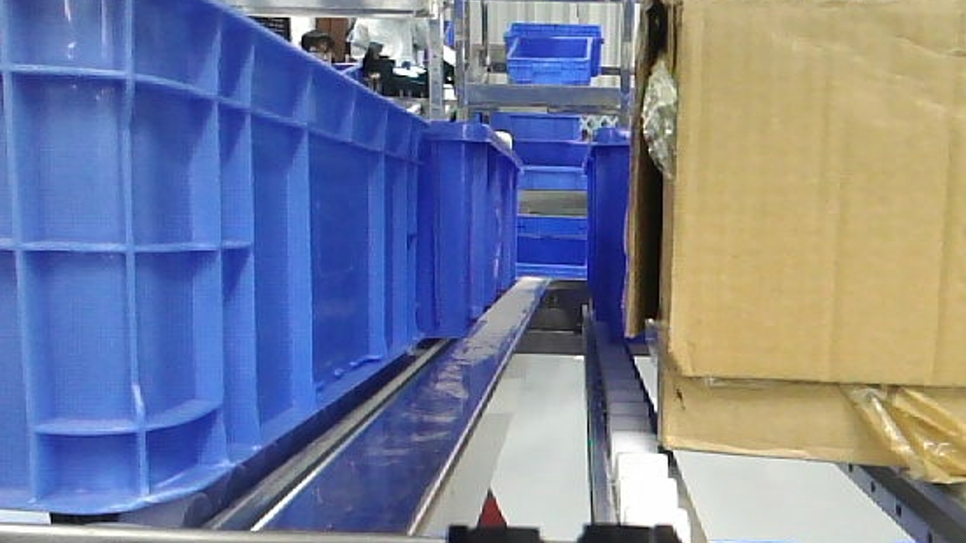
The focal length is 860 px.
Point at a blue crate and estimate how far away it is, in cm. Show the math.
Position in the image: (211, 216)
Opposite edges: (212, 2), (212, 482)
Size in pixels = 482 − 2 = 480 px
Real size ≈ 15.8 cm
Depth = focal length × real size / size in pixels = 860 × 15.8 / 480 = 28.3 cm
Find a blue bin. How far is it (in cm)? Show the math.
Position in the image: (607, 163)
Opposite edges: (607, 128), (607, 328)
Size in pixels = 328 − 128 = 200 px
Real size ≈ 16.4 cm
Depth = focal length × real size / size in pixels = 860 × 16.4 / 200 = 70.5 cm
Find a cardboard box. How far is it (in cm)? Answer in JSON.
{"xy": [887, 207], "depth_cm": 35.1}
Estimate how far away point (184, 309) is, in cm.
28.7
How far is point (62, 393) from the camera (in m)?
0.267
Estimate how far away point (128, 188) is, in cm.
25.8
